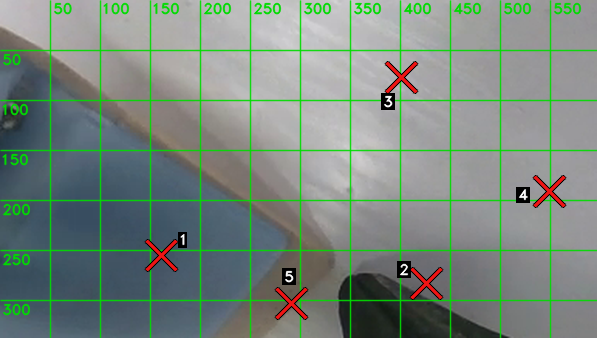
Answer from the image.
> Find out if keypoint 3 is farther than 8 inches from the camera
nope
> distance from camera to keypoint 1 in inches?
Roughly 5.8 inches from the viewpoint.
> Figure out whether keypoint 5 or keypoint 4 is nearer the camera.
Closer: keypoint 4
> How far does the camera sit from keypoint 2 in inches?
It's 5.9 inches away.
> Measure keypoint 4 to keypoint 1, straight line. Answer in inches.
They're about 3.1 inches apart.
